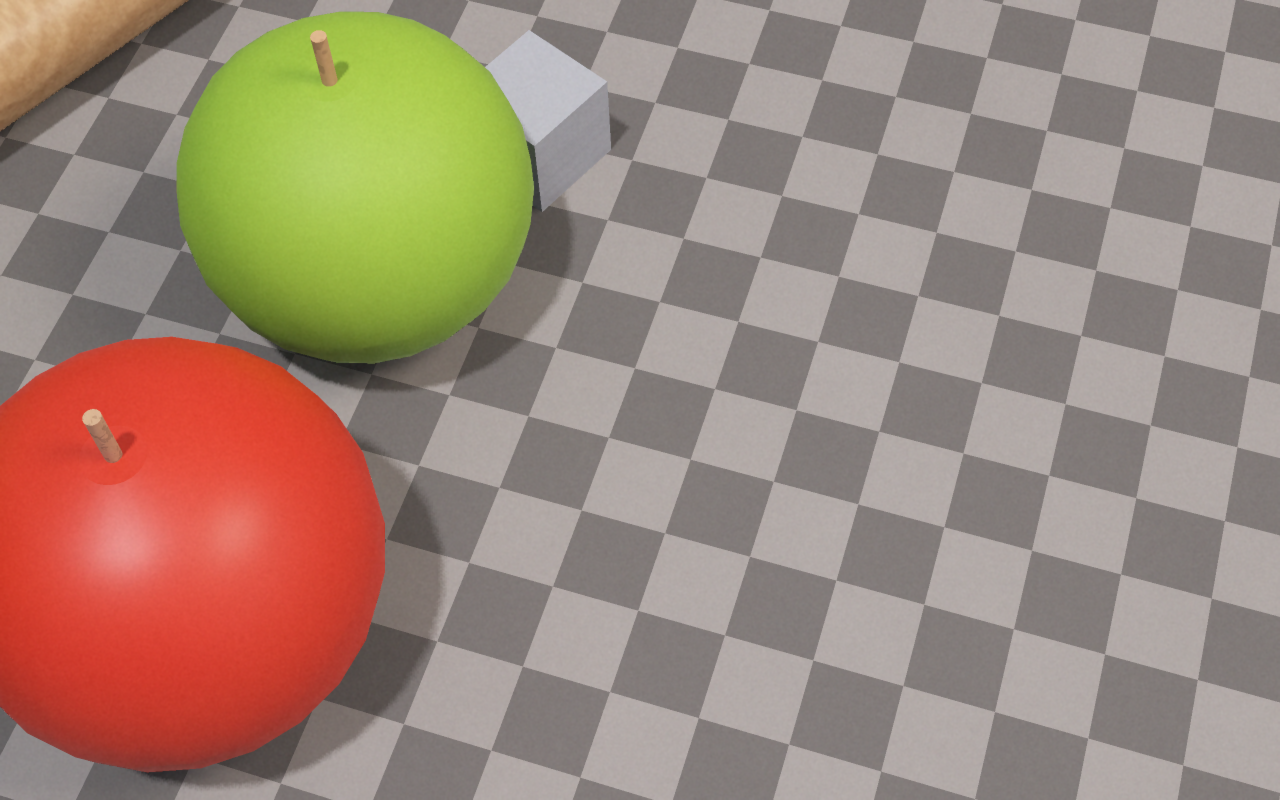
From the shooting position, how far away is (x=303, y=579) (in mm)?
248

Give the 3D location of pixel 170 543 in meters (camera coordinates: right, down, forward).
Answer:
(-0.063, 0.019, 0.239)

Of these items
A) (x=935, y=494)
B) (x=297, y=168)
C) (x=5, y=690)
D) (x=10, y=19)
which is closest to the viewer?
(x=5, y=690)

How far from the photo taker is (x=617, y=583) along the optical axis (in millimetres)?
297

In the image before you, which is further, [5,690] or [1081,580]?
[1081,580]

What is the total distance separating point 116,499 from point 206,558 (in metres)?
0.014

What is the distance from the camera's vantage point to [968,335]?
32.1 cm

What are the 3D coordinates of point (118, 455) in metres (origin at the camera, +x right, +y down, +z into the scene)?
(-0.071, 0.008, 0.242)

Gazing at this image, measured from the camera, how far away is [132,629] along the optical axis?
238 mm

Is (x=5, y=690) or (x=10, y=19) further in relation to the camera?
(x=10, y=19)

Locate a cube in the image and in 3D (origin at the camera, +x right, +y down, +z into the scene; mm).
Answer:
(554, 113), at (-16, -52, 324)

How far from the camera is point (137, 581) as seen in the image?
0.779 feet

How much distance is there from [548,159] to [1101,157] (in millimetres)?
106

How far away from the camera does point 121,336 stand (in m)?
0.325

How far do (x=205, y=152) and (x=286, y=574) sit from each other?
0.255ft

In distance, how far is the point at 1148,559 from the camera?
297 millimetres

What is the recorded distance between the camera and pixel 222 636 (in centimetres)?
24.1

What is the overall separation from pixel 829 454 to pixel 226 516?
111mm
